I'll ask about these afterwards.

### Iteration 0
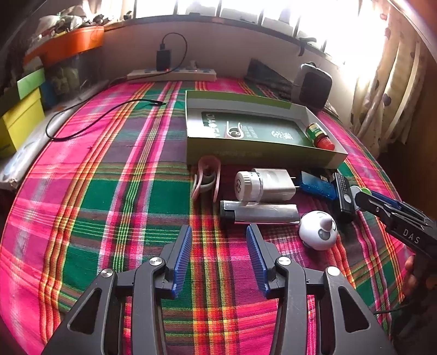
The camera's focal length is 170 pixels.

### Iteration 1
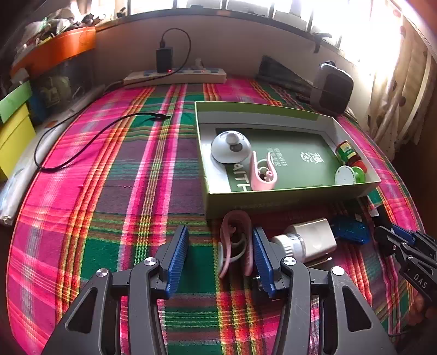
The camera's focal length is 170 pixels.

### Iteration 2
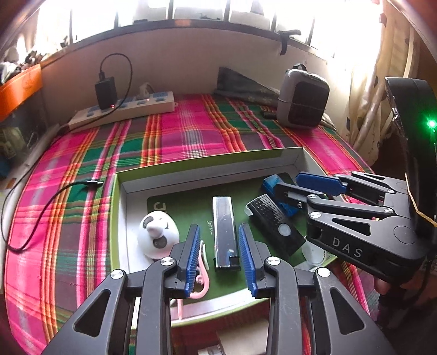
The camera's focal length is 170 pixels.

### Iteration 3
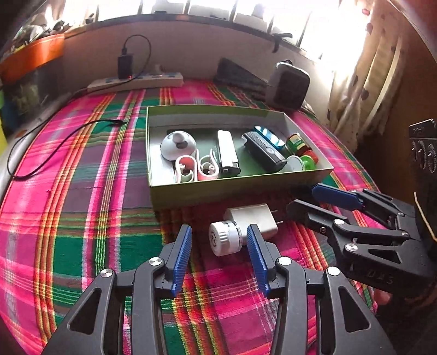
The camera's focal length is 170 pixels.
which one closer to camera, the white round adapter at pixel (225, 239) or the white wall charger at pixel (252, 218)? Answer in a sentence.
Between the white wall charger at pixel (252, 218) and the white round adapter at pixel (225, 239), the nearer to the camera turns out to be the white round adapter.

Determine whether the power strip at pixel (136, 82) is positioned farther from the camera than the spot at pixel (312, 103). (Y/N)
N

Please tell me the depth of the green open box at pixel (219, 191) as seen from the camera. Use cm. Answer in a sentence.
The picture puts the green open box at pixel (219, 191) at a depth of 15.2 centimetres.

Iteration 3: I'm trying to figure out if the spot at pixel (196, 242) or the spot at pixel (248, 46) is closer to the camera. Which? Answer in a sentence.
Between the spot at pixel (196, 242) and the spot at pixel (248, 46), the one closer to the camera is the spot at pixel (196, 242).

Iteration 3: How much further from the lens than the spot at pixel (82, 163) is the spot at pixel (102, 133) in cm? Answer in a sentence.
From the camera, the spot at pixel (102, 133) is more distant than the spot at pixel (82, 163) by 4.0 centimetres.

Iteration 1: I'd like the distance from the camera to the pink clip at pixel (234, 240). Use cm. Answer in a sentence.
The distance from the camera to the pink clip at pixel (234, 240) is 12.2 centimetres.

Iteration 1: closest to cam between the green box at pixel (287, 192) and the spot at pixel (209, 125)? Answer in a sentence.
Comparing the green box at pixel (287, 192) with the spot at pixel (209, 125), the nearer to the camera is the green box at pixel (287, 192).

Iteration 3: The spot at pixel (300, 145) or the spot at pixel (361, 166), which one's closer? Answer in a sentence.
Of the spot at pixel (361, 166) and the spot at pixel (300, 145), the lower depth value goes to the spot at pixel (300, 145).

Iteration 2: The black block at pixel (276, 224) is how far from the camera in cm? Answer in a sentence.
From the look of it, the black block at pixel (276, 224) is 14.9 centimetres from the camera.

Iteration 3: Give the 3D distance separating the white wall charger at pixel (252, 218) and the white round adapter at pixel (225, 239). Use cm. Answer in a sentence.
The segment joining the white wall charger at pixel (252, 218) and the white round adapter at pixel (225, 239) has a length of 3.5 centimetres.

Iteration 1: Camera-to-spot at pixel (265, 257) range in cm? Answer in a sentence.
The spot at pixel (265, 257) appears at a camera distance of 8.2 centimetres.

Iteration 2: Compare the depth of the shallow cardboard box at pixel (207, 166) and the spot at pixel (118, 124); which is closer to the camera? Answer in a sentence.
When the shallow cardboard box at pixel (207, 166) and the spot at pixel (118, 124) are compared by distance to the camera, the closer is the shallow cardboard box at pixel (207, 166).

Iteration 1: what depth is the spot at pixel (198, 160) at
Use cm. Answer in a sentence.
The range from the camera to the spot at pixel (198, 160) is 16.4 centimetres.

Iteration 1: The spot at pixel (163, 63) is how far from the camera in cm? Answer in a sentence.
Looking through the camera, the spot at pixel (163, 63) is about 31.7 centimetres away.

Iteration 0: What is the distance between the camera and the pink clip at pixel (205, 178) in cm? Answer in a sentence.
From where the picture was taken, the pink clip at pixel (205, 178) is about 15.7 centimetres away.

